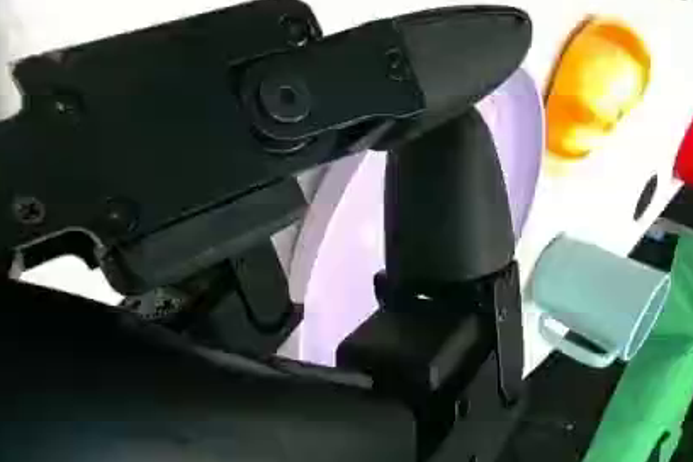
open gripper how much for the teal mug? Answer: 11.1 cm
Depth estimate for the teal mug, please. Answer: 52.1 cm
